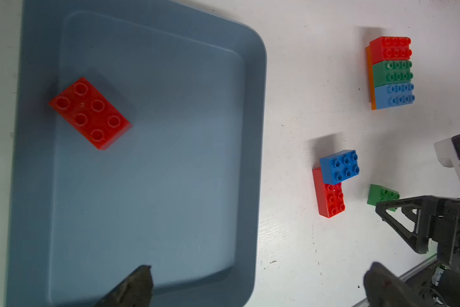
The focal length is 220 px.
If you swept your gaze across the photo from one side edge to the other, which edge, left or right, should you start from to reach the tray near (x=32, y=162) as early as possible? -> Left.
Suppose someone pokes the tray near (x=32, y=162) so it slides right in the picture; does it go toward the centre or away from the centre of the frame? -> Toward the centre.
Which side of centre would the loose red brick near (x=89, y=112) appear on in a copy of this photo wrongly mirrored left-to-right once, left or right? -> Right.
